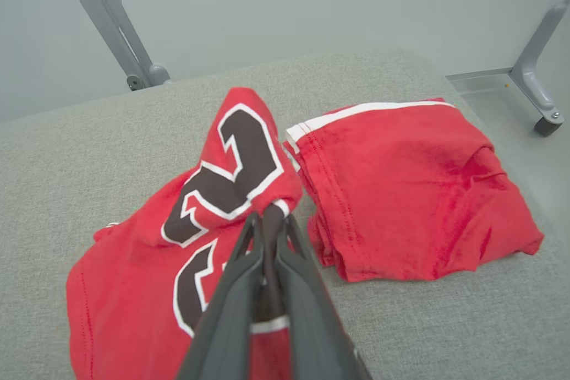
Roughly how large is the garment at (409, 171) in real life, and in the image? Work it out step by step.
True span: about 14.9 cm
Edge pixels: (391, 103), (437, 278)
Span in pixels = sqrt((437 - 391)^2 + (278 - 103)^2) = 181 px
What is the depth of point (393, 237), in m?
0.193
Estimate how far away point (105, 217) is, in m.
0.265
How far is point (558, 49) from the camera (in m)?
0.652
